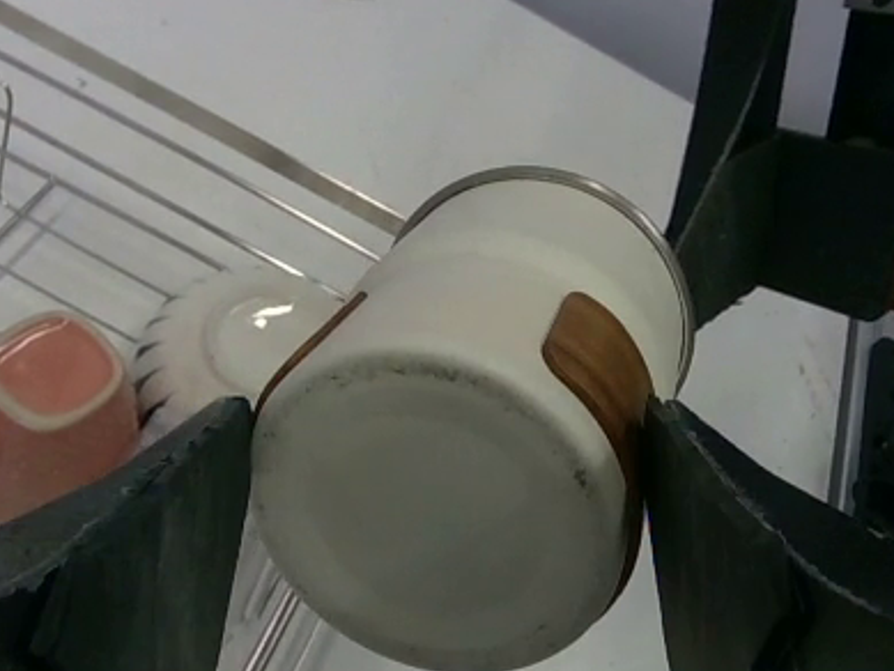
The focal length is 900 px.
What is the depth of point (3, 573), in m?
0.079
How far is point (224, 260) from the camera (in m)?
0.489
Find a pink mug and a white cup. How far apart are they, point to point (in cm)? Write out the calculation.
Pink mug: pixel (47, 426), depth ≈ 29.7 cm
White cup: pixel (449, 502), depth ≈ 13.8 cm
Offset across the image ≈ 14.2 cm
Depth offset = 29.7 − 13.8 = 15.9 cm
Total distance = √(offset across the image² + depth offset²) = √(14.2² + 15.9²) = 21.3 cm
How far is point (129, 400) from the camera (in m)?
0.327
